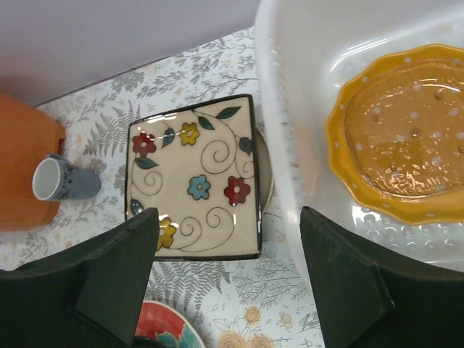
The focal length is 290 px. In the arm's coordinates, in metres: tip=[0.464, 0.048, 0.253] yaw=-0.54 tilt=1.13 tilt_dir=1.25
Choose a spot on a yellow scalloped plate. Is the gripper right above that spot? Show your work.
Yellow scalloped plate: pixel (442, 206)
Spot straight below the gripper: (309, 228)
Gap right in the picture ~ 0.138 m
Gap up in the picture ~ 0.019 m
Picture right, in the arm's axes = (cos(yaw), sin(yaw)) = (cos(-0.54), sin(-0.54)) = (0.858, -0.514)
Picture up, in the arm's axes = (-sin(yaw), cos(yaw)) = (0.514, 0.858)
Move = gap right * picture right + gap up * picture up = 0.138 * (0.858, -0.514) + 0.019 * (0.514, 0.858) = (0.128, -0.055) m
New position = tip + move = (0.464, 0.048) + (0.128, -0.055) = (0.592, -0.007) m
Length of the move = sqrt(0.128**2 + (-0.055)**2) = 0.139 m
Lined up (within 0.02 m)? 0.139 >= 0.02, so no
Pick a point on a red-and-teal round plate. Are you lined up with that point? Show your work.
Red-and-teal round plate: pixel (162, 322)
Spot straight below the gripper: (309, 228)
Gap right in the picture ~ -0.211 m
Gap up in the picture ~ -0.132 m
Picture right, in the arm's axes = (cos(yaw), sin(yaw)) = (cos(-0.54), sin(-0.54)) = (0.858, -0.514)
Picture up, in the arm's axes = (-sin(yaw), cos(yaw)) = (0.514, 0.858)
Move = gap right * picture right + gap up * picture up = -0.211 * (0.858, -0.514) + (-0.132) * (0.514, 0.858) = (-0.249, -0.005) m
New position = tip + move = (0.464, 0.048) + (-0.249, -0.005) = (0.215, 0.043) m
Length of the move = sqrt((-0.249)**2 + (-0.005)**2) = 0.249 m
Lined up (within 0.02 m)? 0.249 >= 0.02, so no
